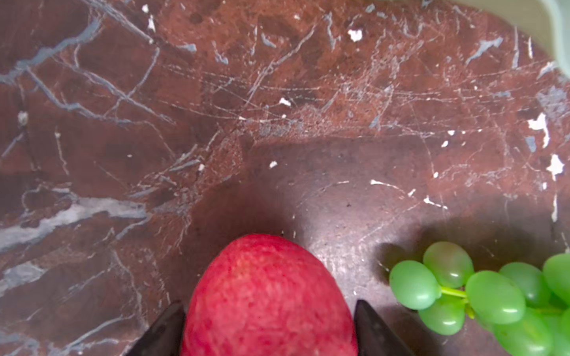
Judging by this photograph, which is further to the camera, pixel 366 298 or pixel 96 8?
pixel 366 298

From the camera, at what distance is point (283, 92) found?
11.4 centimetres

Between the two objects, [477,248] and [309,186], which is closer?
[309,186]

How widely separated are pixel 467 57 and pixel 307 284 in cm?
12.6

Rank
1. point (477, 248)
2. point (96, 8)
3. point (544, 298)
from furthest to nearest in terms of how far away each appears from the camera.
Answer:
point (477, 248) → point (544, 298) → point (96, 8)

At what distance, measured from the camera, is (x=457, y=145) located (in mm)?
135

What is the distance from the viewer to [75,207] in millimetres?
102

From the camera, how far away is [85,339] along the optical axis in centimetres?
11.0

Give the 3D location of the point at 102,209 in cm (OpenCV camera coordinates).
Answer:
(-7.4, 1.2, 10.4)

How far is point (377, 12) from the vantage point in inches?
4.64

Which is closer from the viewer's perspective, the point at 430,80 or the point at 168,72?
the point at 168,72

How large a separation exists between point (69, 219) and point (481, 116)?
191mm

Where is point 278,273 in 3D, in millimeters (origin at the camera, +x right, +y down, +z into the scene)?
(-2, 26, 81)

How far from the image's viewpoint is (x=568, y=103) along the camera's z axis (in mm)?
146

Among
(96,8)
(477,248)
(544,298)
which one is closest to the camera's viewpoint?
(96,8)

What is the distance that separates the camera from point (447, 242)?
0.433 feet

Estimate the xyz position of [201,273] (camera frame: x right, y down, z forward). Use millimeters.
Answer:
(-37, 39, 116)

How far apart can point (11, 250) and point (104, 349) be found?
0.175ft

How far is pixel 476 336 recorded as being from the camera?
15.3cm

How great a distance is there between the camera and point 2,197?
0.096 m

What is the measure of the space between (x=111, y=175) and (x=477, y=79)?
0.172 meters

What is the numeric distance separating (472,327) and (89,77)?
8.42 inches
